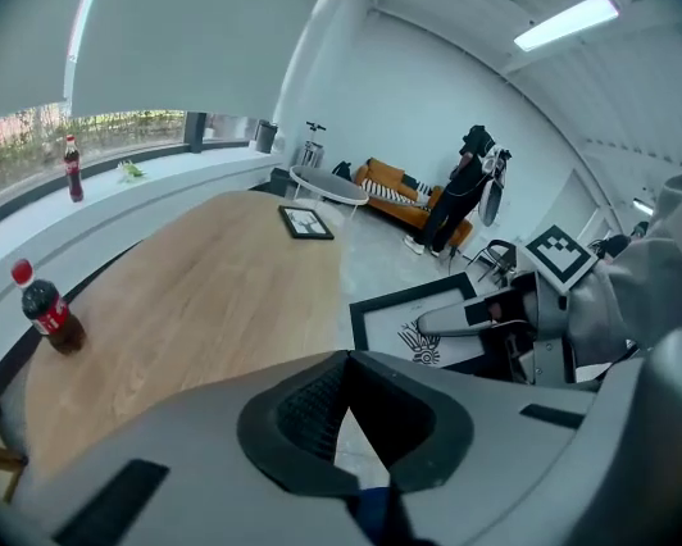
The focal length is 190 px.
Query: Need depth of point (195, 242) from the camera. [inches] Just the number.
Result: 15.7
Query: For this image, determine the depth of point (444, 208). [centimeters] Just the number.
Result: 195.4
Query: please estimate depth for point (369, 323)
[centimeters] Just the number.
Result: 23.6
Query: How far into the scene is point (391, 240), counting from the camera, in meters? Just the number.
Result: 2.147
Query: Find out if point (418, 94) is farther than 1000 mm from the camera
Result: Yes
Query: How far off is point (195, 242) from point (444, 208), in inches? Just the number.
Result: 89.5
